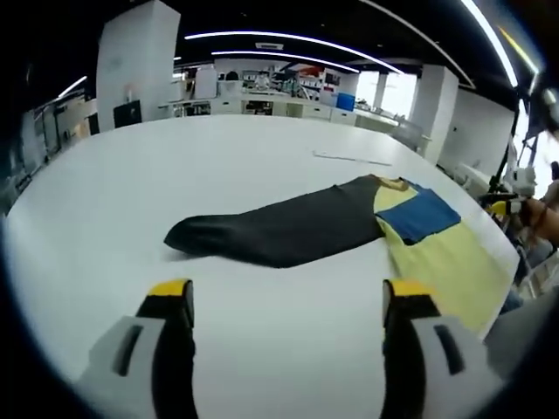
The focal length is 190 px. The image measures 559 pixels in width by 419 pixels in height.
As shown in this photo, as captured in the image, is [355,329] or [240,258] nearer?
[355,329]

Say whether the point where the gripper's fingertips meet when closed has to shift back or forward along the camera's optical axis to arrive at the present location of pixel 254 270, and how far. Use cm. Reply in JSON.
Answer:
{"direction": "forward", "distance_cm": 7.1}

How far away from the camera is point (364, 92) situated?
5.458m

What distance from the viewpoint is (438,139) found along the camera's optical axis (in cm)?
314.0

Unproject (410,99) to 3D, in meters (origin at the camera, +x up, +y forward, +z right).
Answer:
(3.169, 3.957, 3.738)

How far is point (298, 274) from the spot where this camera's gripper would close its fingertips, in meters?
0.081

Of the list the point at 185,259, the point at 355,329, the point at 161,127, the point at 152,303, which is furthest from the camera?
the point at 161,127

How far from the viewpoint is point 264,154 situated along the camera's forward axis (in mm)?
467

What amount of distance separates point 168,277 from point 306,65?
728.0 centimetres

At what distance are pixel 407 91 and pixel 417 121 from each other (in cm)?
158.5

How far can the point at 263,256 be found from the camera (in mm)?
210

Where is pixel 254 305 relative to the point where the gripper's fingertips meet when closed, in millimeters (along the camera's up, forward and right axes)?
(-49, 36, -29)

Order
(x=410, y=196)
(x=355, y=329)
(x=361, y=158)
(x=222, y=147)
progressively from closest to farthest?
1. (x=355, y=329)
2. (x=410, y=196)
3. (x=222, y=147)
4. (x=361, y=158)

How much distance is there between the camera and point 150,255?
7.10 inches

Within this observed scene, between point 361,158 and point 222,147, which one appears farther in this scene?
point 361,158

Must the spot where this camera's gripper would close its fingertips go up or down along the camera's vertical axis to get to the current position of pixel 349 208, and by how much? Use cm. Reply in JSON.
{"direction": "up", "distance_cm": 4.4}

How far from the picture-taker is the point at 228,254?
0.207 meters

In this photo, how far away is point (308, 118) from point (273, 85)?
402.8 centimetres

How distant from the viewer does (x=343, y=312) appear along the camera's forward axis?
16.1 centimetres

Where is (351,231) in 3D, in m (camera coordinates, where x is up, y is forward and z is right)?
(-0.040, 0.262, 0.097)

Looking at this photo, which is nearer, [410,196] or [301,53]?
[410,196]

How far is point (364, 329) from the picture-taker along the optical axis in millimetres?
144

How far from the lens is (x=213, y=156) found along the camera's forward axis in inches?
16.93

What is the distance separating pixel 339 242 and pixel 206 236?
0.174 meters

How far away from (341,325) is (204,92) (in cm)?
250.3

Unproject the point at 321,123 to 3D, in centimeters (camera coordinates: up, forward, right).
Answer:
(45.8, 95.5, 19.9)

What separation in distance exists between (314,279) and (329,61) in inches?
300.29
